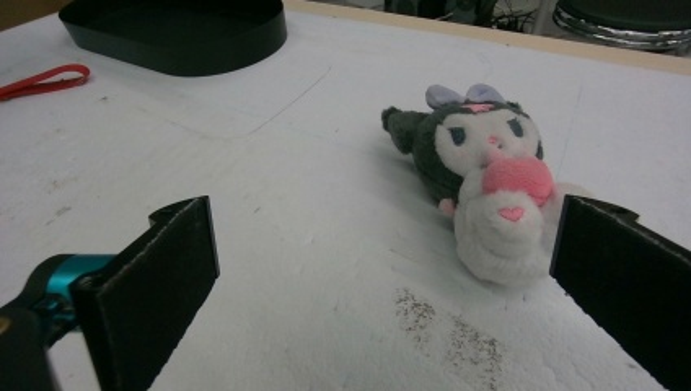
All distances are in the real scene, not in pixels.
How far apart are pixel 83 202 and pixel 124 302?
0.704 ft

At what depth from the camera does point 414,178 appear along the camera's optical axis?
22.1 centimetres

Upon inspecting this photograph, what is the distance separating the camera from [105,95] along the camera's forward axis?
327 mm

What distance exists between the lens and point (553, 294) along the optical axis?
16.2 centimetres

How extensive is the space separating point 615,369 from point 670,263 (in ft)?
0.356

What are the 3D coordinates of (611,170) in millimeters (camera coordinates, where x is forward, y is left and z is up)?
(214, -163, 15)

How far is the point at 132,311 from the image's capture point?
0.060 metres

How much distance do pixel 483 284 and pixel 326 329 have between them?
3.01 inches

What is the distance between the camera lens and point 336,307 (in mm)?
165

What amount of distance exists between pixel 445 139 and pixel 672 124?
188 millimetres

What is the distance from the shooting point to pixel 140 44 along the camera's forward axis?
33.3 cm

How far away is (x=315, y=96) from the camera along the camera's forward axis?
29.6 centimetres

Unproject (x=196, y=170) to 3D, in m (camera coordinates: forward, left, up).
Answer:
(0.241, 0.101, 0.017)

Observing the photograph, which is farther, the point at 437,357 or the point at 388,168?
the point at 388,168

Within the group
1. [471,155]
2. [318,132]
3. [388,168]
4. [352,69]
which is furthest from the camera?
[352,69]

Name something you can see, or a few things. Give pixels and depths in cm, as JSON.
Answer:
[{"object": "plush", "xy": [486, 184], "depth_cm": 14.7}]

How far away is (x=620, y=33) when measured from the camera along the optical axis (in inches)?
31.25
